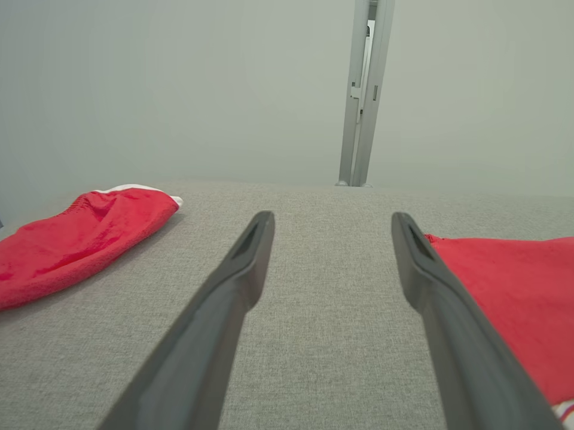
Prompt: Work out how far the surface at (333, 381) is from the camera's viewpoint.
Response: The surface at (333, 381) is at a depth of 0.208 m.

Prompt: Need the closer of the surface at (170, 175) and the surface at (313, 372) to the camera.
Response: Checking the surface at (170, 175) against the surface at (313, 372), the one with less depth is the surface at (313, 372).

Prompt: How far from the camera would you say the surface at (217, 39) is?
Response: By my estimate, the surface at (217, 39) is 0.656 m from the camera.

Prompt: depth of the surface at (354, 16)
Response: In camera coordinates, the surface at (354, 16) has a depth of 0.617 m.

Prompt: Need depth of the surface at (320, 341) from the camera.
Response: In camera coordinates, the surface at (320, 341) has a depth of 0.233 m.

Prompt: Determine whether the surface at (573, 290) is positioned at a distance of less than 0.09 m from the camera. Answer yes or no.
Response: No

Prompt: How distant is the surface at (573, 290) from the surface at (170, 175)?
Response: The surface at (573, 290) lies at a distance from the surface at (170, 175) of about 0.847 m.

